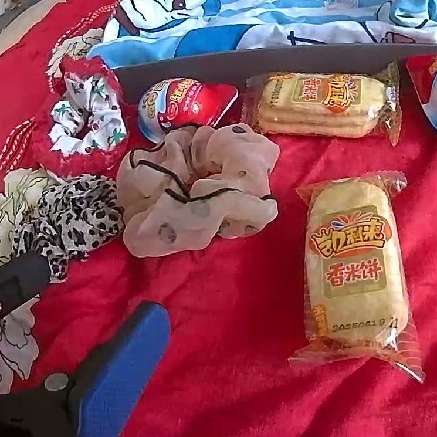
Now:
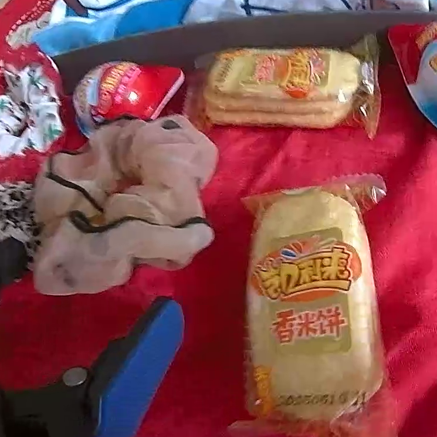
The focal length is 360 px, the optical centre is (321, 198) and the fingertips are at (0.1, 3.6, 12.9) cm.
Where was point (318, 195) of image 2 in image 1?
[357, 183]
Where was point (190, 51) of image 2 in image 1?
[242, 73]
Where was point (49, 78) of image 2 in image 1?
[111, 88]
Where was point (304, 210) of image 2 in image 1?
[348, 194]
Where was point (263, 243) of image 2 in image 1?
[316, 217]
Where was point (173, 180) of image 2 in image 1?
[250, 169]
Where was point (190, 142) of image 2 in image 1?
[260, 142]
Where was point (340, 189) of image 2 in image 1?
[373, 179]
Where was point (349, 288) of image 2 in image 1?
[383, 245]
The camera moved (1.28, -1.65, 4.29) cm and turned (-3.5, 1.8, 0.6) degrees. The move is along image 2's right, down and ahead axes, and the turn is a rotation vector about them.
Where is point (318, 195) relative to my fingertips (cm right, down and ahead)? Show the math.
Same point in image 1: (357, 183)
Lens distortion: small
With the camera's turn undone = (357, 183) rotated by (3.5, -1.8, -0.6) degrees = (345, 161)
Disparity in y = 161 − 195 = -34 px
Pixels from centre = 161 − 198 = -37 px
Depth = (focal length × move down − pixels from centre × move ahead) / disparity = (360 × (-1.65) − (-37) × 4.29) / (-34) = (-594 − (-158.73)) / (-34) = -435.27 / (-34) = 12.8 cm
Right of the camera = (x − centre x) × depth / focal length = (318 − 321) × 12.8 / 360 = -0.1 cm
Down from the camera = (y − centre y) × depth / focal length = (195 − 198) × 12.8 / 360 = -0.1 cm
From the fingertips = (right, down, depth) − fingertips = (-0.1, -0.1, 12.8) − (0.1, 3.6, 12.9) = (-0.2, -3.7, -0.1) cm
Would closing now pinch that exact spot? no
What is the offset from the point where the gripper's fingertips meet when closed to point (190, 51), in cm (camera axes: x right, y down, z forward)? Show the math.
Same point in image 1: (242, 73)
Lens distortion: too large to triangulate
Estimated depth ≈ 19.3 cm
Right of the camera ≈ -7.8 cm
Down from the camera ≈ -8.8 cm
From the fingertips = (right, down, depth) − fingertips = (-7.8, -8.8, 19.3) − (0.1, 3.6, 12.9) = (-7.9, -12.4, 6.4) cm
Would closing now pinch that exact spot? no
